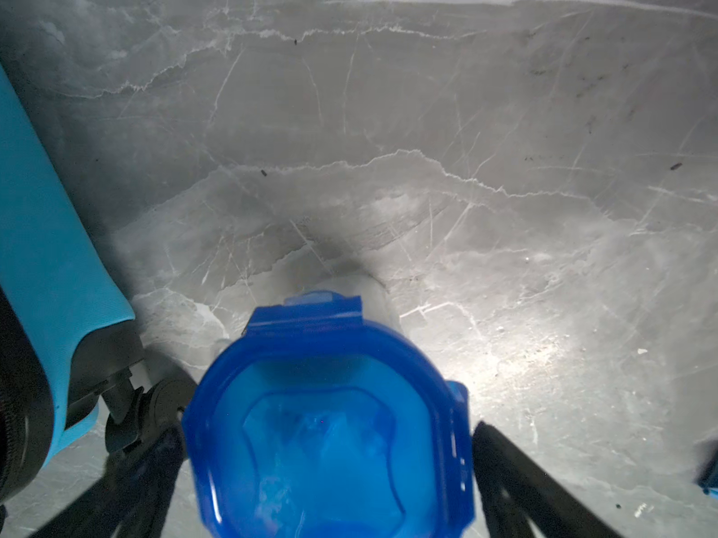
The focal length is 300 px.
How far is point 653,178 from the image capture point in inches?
8.42

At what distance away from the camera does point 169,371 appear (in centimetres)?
24.1

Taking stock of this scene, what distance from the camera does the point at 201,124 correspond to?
217 millimetres

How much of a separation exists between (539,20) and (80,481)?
50.8cm

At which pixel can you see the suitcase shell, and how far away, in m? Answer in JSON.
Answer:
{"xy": [8, 186], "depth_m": 0.157}

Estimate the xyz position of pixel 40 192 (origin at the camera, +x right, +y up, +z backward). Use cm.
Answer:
(-21.0, 4.7, -17.8)

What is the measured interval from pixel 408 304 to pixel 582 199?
131 millimetres

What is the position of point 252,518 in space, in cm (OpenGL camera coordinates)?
(-3.2, -7.0, -8.7)

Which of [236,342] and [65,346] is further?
[65,346]

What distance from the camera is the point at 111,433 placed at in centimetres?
18.6

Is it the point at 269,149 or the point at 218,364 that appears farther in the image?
the point at 269,149

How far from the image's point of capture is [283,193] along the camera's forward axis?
0.221 metres

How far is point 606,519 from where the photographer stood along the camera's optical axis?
243 mm

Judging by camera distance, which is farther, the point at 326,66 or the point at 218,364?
the point at 326,66

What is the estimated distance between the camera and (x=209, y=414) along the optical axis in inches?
3.27

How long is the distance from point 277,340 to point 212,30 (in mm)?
235

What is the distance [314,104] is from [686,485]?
365mm

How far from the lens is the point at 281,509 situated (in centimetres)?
8.7
